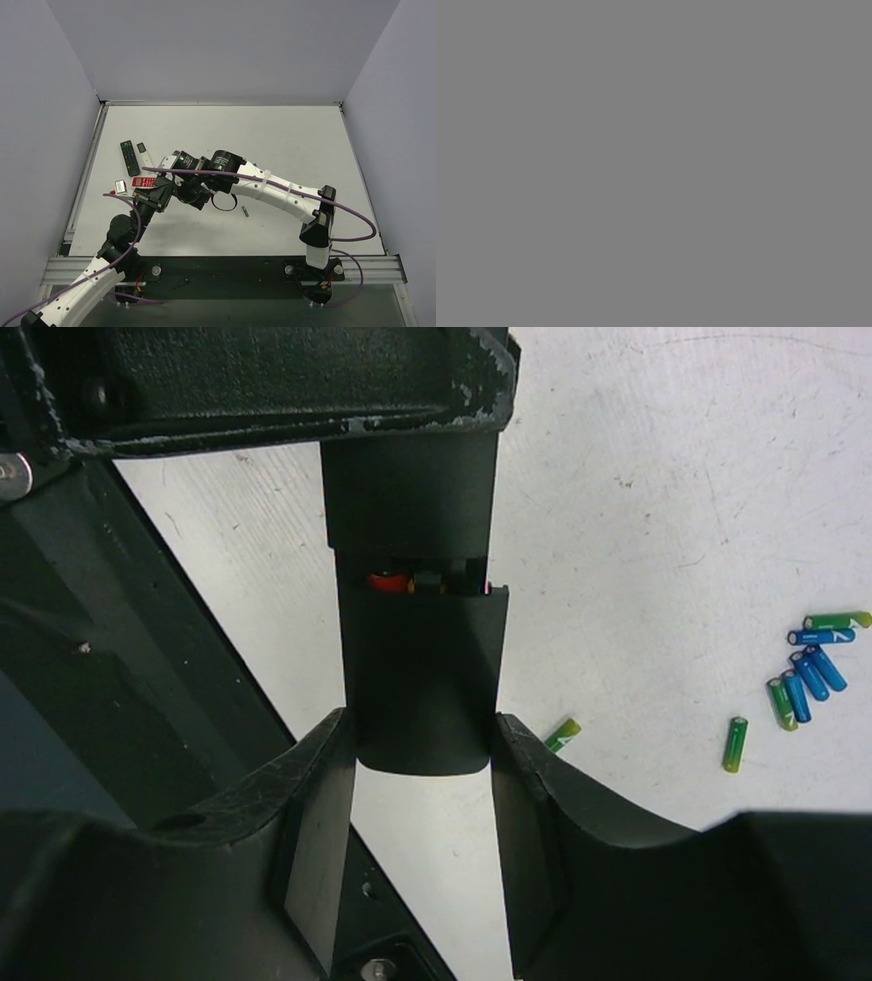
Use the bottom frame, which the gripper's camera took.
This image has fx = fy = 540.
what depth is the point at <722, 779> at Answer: 42 cm.
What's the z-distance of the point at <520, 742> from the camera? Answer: 11 cm.
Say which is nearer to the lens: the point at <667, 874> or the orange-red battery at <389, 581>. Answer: The point at <667, 874>.
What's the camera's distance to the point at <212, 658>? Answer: 35 cm.
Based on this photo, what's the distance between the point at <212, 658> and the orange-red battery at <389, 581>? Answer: 26 cm.
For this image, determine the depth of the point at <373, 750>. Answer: 15 cm.
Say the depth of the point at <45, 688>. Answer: 35 cm.
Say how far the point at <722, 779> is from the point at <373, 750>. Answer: 37 cm.
